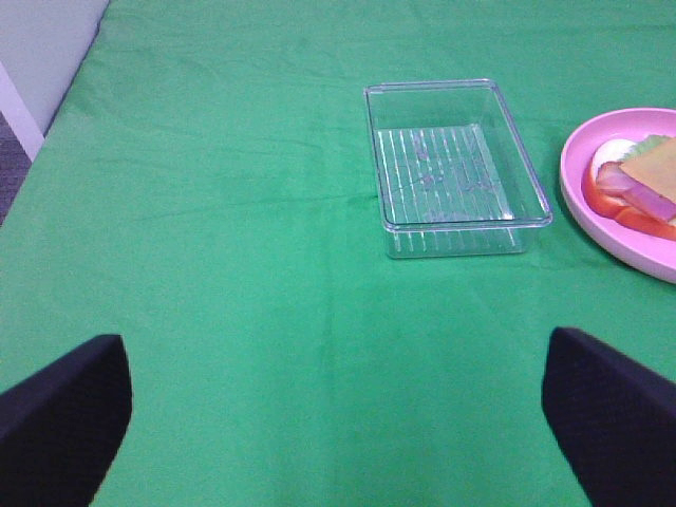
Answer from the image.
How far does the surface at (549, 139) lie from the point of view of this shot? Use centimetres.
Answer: ~54cm
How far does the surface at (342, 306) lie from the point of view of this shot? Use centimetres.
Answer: ~41cm
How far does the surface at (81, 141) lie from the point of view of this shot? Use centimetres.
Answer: ~54cm
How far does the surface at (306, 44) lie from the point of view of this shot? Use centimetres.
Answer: ~66cm
